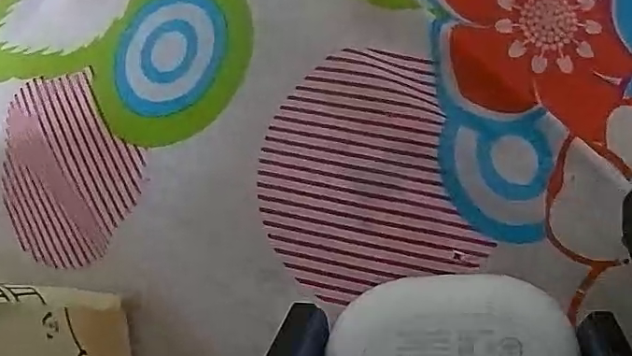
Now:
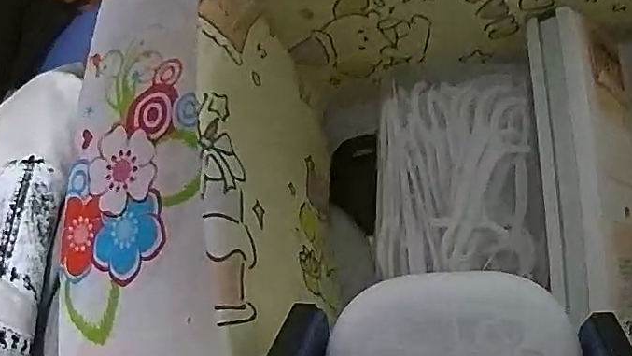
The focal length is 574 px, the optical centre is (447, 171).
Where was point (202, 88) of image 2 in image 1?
out of view
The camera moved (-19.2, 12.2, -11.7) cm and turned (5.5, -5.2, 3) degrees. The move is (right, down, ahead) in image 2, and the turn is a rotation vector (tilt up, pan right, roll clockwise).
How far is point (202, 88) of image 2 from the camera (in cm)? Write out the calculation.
Same point in image 1: out of view, so can't triangulate
Depth by eye ≈ 13.8 cm
